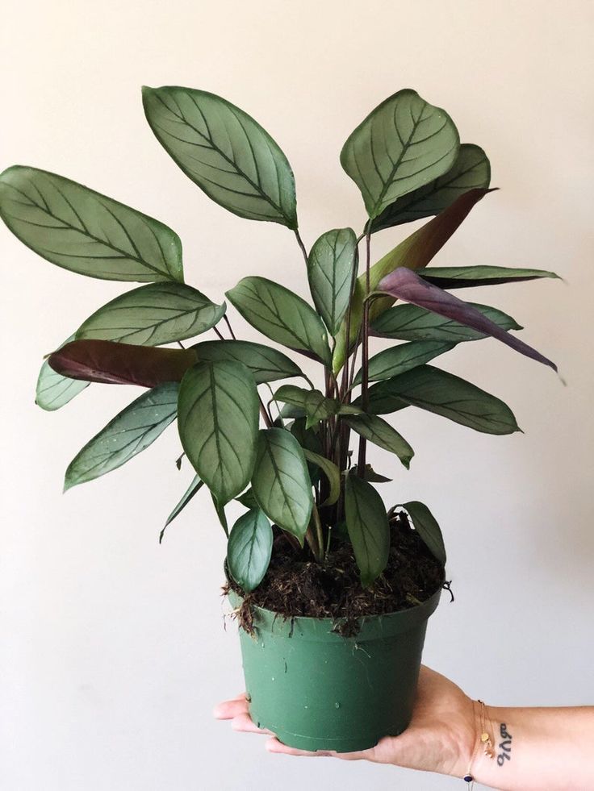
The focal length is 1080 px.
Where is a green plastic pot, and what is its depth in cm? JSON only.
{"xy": [334, 676], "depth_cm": 71.2}
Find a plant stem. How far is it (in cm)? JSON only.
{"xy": [364, 359], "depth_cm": 69.9}
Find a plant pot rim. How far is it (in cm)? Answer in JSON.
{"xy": [329, 624], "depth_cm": 69.7}
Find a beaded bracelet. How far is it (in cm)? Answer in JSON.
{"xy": [482, 741], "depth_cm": 82.0}
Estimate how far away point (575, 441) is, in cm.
92.3
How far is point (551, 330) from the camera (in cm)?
90.9
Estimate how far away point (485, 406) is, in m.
0.714
